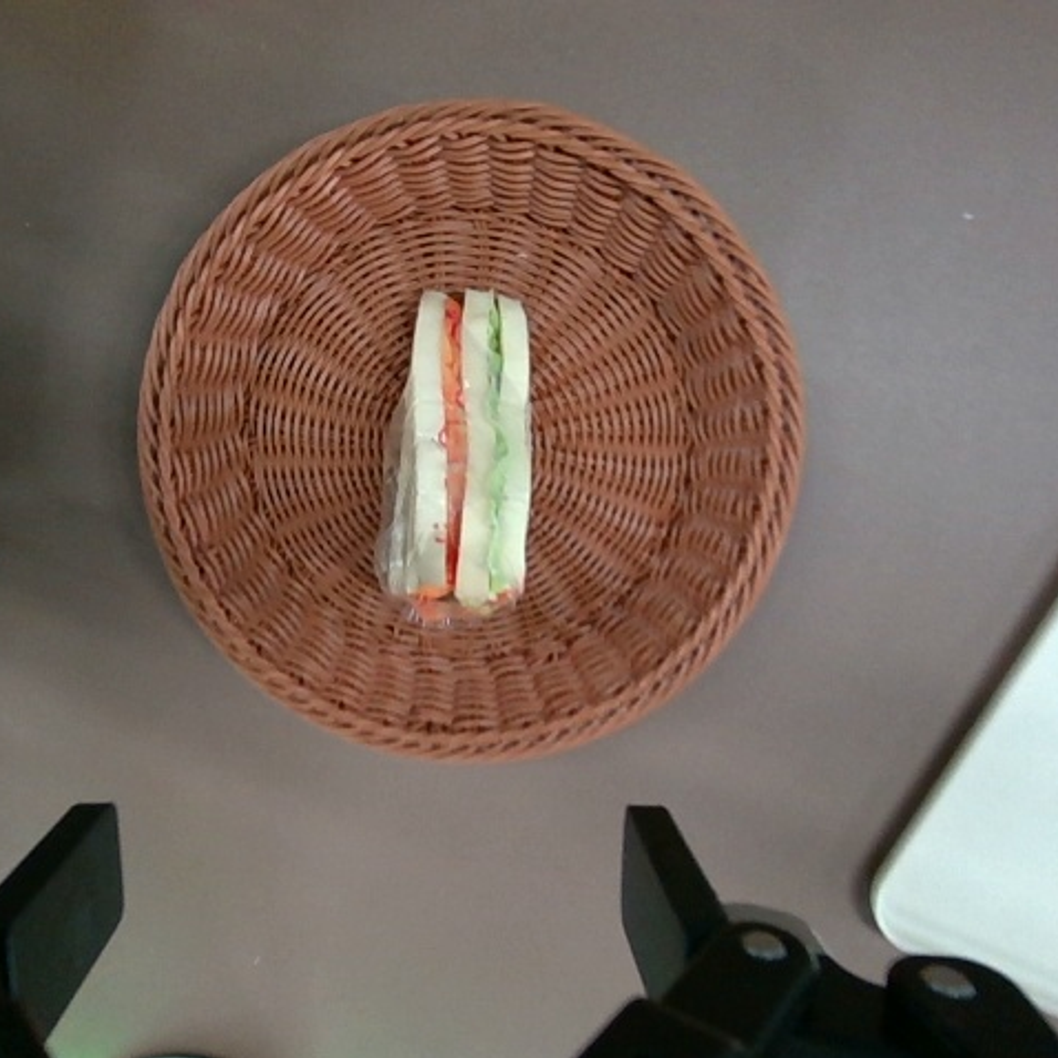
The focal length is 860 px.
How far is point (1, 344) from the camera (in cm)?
43.0
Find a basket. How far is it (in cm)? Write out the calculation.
Pixel: (237, 330)
Edge pixels: (138, 430), (802, 430)
Size in pixels = 802 − 138 = 664 px
True size ≈ 29.2 cm
Distance from the camera = focal length × true size / size in pixels = 860 × 29.2 / 664 = 37.8 cm
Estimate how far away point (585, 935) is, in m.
0.50
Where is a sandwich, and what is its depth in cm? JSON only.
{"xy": [459, 452], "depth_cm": 34.4}
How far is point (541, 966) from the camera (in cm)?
50.3
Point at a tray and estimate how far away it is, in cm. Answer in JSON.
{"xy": [1056, 844], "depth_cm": 46.8}
